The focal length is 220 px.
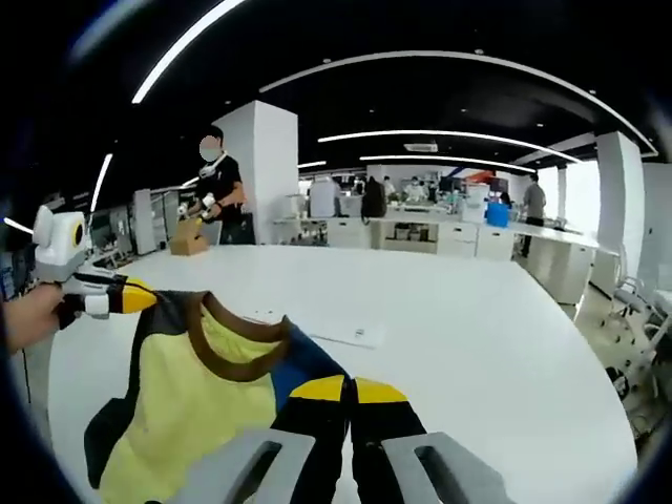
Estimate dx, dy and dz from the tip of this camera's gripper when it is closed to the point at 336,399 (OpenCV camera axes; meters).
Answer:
(-0.015, -0.002, -0.044)

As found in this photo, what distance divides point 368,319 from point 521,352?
0.294 m

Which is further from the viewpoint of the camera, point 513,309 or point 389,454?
point 513,309

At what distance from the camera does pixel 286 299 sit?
51.3cm

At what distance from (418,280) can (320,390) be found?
0.541 m

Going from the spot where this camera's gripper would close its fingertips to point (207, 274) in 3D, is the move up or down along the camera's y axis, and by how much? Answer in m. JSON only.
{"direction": "up", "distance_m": 0.046}

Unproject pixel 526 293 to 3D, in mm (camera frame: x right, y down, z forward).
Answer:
(484, 57, 447)

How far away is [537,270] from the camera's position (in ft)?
7.078

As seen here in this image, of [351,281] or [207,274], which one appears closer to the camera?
[351,281]

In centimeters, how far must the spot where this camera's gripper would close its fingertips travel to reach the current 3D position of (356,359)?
20.1

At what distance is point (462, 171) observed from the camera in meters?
4.536

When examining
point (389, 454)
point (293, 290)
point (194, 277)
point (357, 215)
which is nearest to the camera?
point (389, 454)

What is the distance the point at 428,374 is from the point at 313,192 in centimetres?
241.7

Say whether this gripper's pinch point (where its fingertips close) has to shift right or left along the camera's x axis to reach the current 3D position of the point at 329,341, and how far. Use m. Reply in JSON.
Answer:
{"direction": "left", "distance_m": 0.037}

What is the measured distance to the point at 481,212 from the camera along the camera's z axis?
1766 millimetres

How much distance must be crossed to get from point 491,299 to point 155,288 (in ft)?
3.482

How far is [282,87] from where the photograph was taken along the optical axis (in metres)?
2.201

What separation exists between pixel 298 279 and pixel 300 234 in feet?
7.852

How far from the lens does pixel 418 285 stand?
22.02 inches

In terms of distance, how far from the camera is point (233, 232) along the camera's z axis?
5.239ft

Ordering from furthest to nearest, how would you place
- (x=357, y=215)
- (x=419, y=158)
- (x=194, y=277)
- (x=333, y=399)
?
(x=419, y=158) > (x=357, y=215) > (x=194, y=277) > (x=333, y=399)

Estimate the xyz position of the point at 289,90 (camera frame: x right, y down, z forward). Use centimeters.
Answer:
(-79.7, -260.2, 233.4)

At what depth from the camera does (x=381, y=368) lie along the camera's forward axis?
0.958ft

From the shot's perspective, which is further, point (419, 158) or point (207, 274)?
point (419, 158)

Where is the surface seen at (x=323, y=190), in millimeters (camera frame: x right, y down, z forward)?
(-231, -904, 2347)

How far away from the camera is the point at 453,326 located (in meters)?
0.372

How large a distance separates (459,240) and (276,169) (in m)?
2.534
